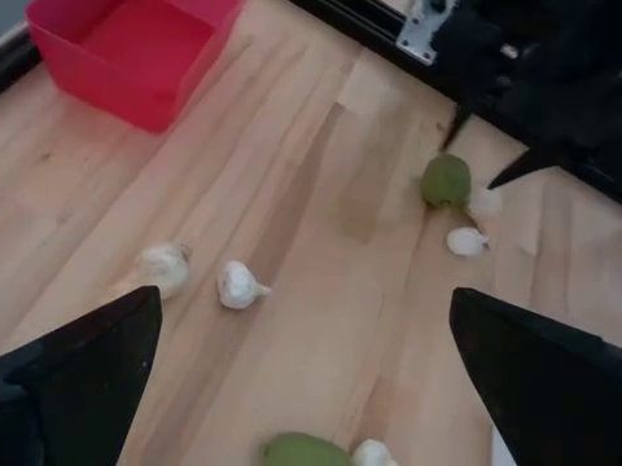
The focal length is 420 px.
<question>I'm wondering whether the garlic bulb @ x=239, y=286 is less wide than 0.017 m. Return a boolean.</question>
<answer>false</answer>
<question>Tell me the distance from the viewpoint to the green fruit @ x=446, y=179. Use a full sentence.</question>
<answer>The green fruit @ x=446, y=179 has a depth from the camera of 0.411 m.</answer>
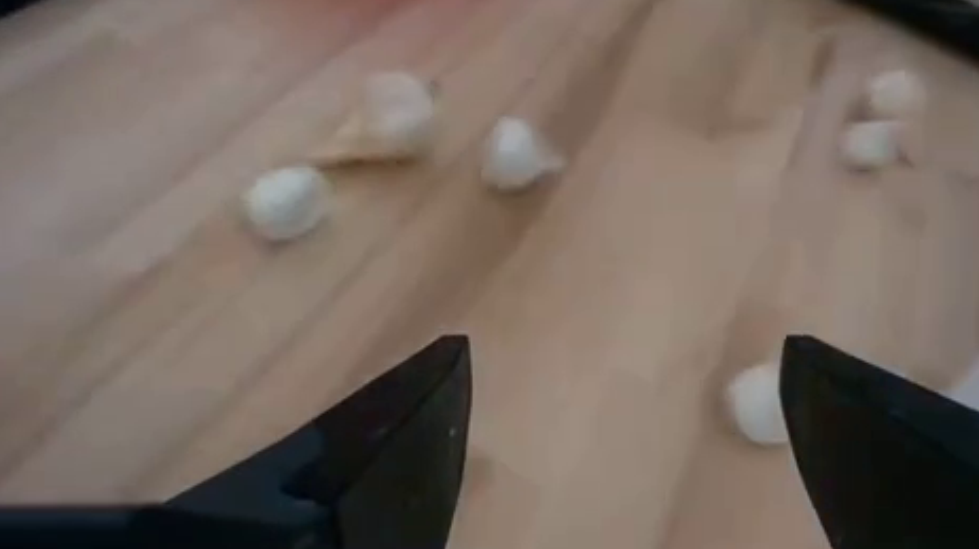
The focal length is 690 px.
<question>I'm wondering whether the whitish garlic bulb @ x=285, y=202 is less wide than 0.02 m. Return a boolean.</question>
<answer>false</answer>
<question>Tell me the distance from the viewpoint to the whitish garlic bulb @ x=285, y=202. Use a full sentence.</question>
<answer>The whitish garlic bulb @ x=285, y=202 has a depth from the camera of 0.285 m.</answer>
